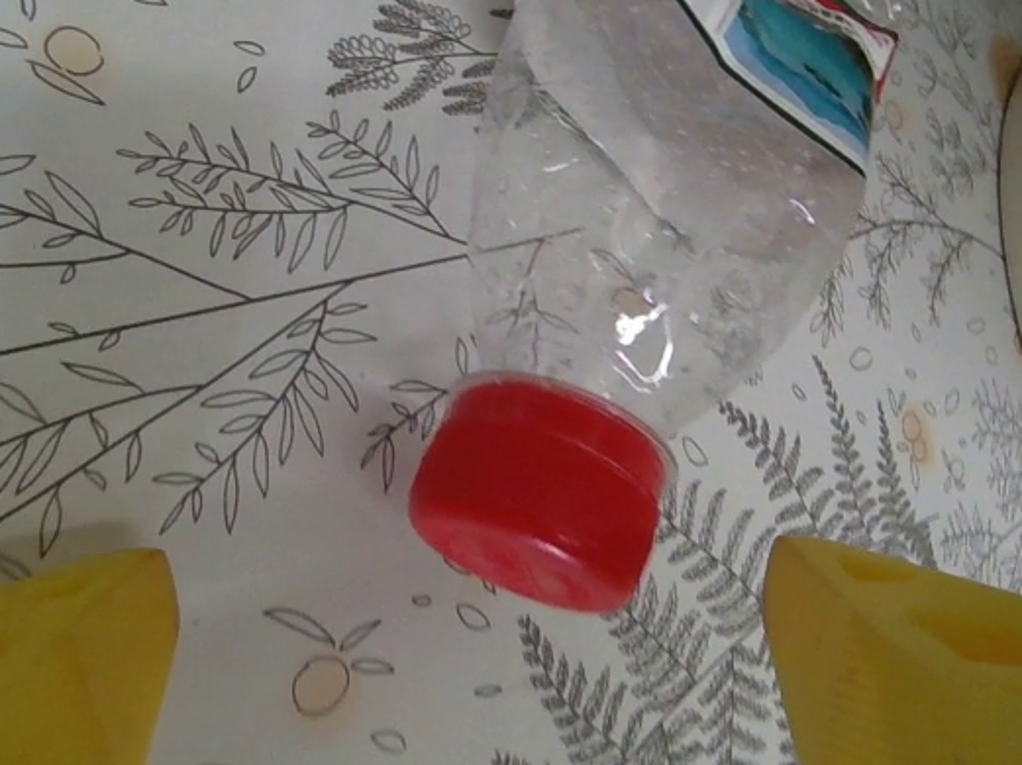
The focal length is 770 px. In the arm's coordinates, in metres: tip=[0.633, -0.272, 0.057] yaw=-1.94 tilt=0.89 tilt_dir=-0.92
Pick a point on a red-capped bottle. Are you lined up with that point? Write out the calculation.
Red-capped bottle: pixel (679, 204)
Spot straight below the gripper: (366, 568)
Offset right in the image: about 0.035 m
Offset up in the image: about 0.054 m
Image right, in the arm's axes = (cos(yaw), sin(yaw)) = (cos(-1.94), sin(-1.94)) = (-0.361, -0.933)
Image up, in the arm's axes = (-sin(yaw), cos(yaw)) = (0.933, -0.361)
Move = offset right * image right + offset up * image up = 0.035 * (-0.361, -0.933) + 0.054 * (0.933, -0.361) = (0.038, -0.052) m
New position = tip + move = (0.633, -0.272) + (0.038, -0.052) = (0.671, -0.324) m
Length of the move = sqrt(0.038^2 + (-0.052)^2) = 0.064 m
Lined up (within 0.02 m)? 0.064 >= 0.02, so no
